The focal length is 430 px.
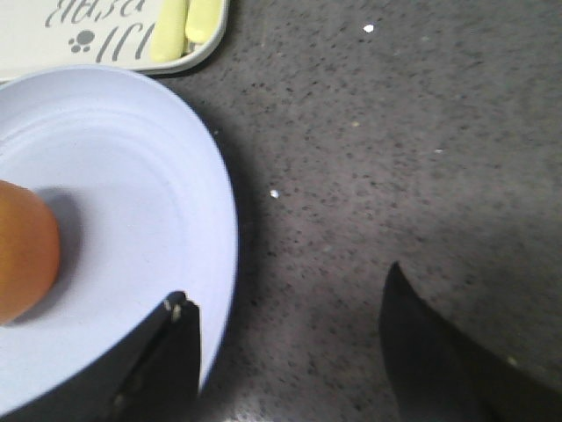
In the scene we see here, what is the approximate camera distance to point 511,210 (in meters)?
0.19

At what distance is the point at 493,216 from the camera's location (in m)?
0.19

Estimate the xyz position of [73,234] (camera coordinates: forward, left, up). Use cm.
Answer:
(24.3, 11.4, -1.9)

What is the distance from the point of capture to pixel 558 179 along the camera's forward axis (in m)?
0.19

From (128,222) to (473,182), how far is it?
175 mm

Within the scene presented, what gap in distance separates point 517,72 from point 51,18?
0.998 ft

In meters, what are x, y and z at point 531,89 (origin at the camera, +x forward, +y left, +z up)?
(0.210, -0.122, 0.054)

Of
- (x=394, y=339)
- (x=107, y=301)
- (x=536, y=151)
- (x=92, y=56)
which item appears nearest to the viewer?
(x=394, y=339)

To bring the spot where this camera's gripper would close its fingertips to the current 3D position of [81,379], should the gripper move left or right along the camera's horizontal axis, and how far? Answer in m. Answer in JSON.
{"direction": "left", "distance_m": 0.036}

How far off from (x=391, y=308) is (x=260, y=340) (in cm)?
10.9

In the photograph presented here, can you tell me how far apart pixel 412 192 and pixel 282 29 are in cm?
12.9

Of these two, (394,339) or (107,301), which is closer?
(394,339)

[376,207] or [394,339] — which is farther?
[376,207]

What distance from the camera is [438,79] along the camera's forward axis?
22.4 cm

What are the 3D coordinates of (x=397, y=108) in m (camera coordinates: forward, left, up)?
(0.223, -0.061, 0.047)

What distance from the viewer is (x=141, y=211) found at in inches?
9.20

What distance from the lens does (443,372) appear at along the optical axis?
0.248 feet

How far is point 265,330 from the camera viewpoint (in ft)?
0.65

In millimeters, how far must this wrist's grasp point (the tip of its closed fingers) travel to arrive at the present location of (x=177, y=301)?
31

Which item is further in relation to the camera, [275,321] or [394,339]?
[275,321]

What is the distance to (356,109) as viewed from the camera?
229 millimetres

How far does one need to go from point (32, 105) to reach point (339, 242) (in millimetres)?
200

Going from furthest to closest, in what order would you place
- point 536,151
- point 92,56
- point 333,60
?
point 92,56 > point 333,60 > point 536,151

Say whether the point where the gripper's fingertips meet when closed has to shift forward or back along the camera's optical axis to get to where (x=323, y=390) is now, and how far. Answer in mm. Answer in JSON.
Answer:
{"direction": "forward", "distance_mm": 68}

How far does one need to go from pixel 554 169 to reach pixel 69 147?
0.26 meters

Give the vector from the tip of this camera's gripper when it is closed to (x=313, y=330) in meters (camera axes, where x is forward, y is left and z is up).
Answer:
(0.077, -0.013, -0.026)

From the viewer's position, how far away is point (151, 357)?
0.08m
